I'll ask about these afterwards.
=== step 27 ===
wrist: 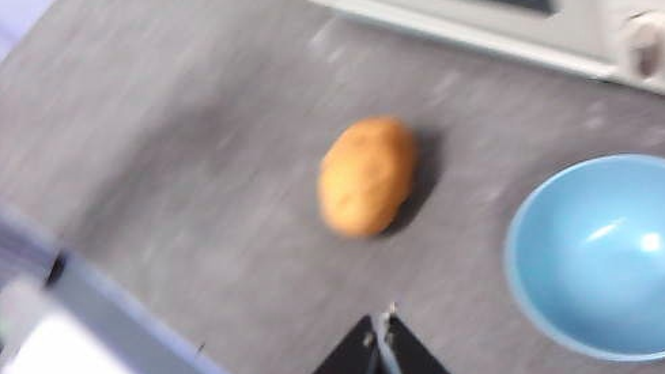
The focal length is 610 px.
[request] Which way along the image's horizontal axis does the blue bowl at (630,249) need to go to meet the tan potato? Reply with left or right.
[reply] Left.
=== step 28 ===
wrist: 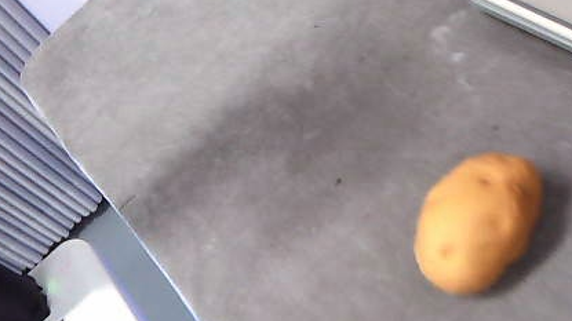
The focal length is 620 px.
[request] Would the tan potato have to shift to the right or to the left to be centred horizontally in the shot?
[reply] Left.
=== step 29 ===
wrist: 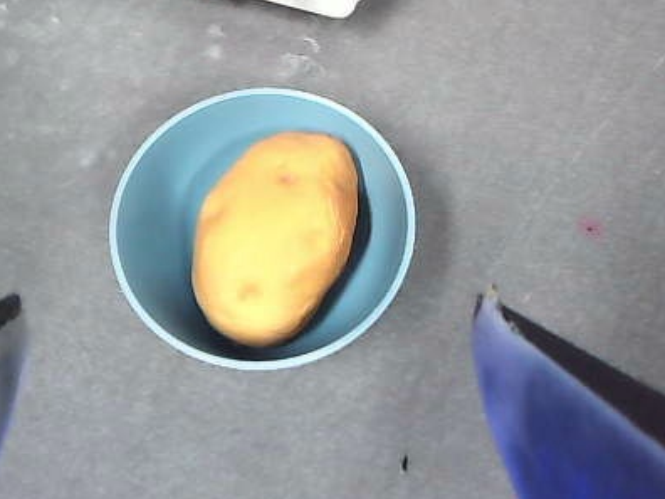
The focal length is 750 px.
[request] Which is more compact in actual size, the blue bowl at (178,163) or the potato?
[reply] The potato.
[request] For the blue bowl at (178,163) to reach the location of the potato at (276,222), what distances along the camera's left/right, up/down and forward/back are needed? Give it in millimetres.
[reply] Right by 42 millimetres; down by 23 millimetres; back by 41 millimetres.
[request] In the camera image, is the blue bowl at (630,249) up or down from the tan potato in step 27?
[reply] Down.
